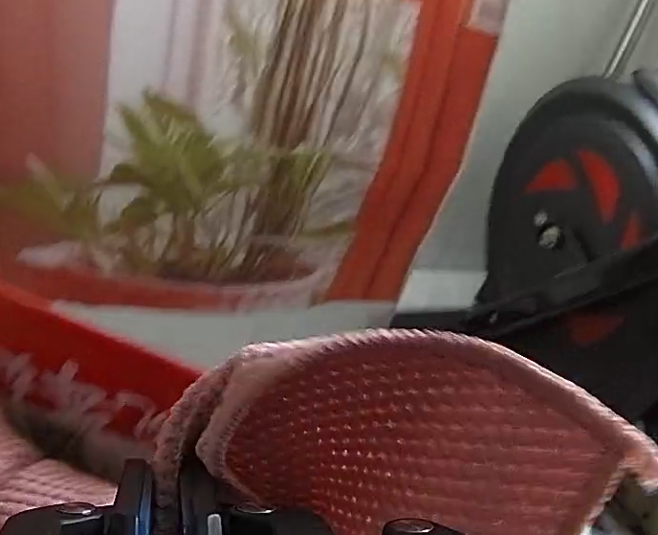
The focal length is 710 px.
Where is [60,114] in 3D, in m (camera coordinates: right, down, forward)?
(-0.247, -0.147, 0.628)

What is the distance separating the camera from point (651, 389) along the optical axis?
32.10 inches

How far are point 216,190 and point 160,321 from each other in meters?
0.178

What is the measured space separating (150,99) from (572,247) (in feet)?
1.962

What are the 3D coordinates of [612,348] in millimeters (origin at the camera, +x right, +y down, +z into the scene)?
(373, 98, 874)

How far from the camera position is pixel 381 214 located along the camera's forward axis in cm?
80.5

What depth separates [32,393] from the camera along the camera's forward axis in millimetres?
212

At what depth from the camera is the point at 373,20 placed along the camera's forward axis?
2.128 ft

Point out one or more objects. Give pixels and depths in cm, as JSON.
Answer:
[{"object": "red box", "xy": [46, 323], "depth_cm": 19.7}]

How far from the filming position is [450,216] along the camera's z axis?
3.996 ft

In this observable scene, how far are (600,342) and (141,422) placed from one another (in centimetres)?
80.9

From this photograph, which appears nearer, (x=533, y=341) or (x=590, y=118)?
(x=590, y=118)

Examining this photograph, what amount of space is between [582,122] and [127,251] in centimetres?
62.6

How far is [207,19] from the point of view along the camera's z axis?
1.992 feet

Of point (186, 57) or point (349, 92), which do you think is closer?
point (186, 57)

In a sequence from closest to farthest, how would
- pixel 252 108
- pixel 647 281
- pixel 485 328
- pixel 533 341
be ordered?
pixel 252 108, pixel 647 281, pixel 533 341, pixel 485 328

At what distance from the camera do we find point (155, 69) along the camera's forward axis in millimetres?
625

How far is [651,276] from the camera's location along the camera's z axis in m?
0.784
